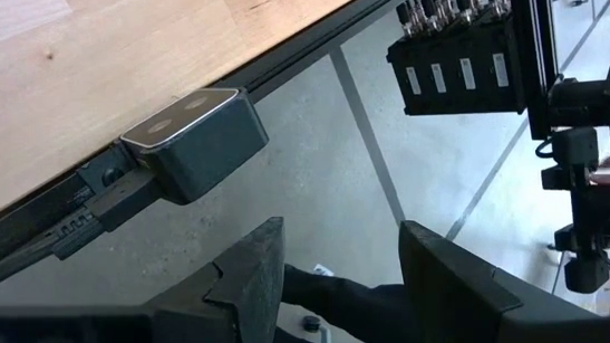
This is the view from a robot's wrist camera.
* **the spot at 287,57 or the spot at 394,229 in front:** spot at 287,57
* **far object the spot at 240,283 vs the spot at 601,20:** spot at 601,20
* **distance the spot at 446,0 to the spot at 601,20 (m):** 4.58
* **nearer the camera, the spot at 280,203 or the spot at 446,0:** spot at 446,0
* **the spot at 333,225 z-depth (m):** 1.46
